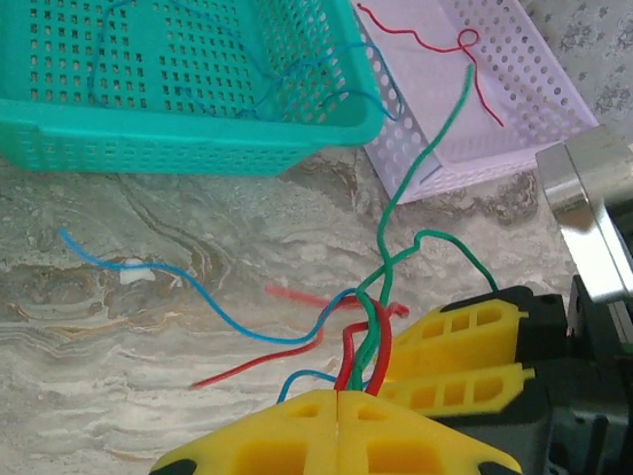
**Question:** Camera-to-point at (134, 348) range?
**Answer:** 11.1 in

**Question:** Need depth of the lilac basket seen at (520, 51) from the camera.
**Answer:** 20.5 in

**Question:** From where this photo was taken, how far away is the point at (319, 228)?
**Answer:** 14.7 in

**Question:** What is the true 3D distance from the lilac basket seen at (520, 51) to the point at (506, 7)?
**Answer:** 2.1 in

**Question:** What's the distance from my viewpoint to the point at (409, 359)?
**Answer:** 7.2 in

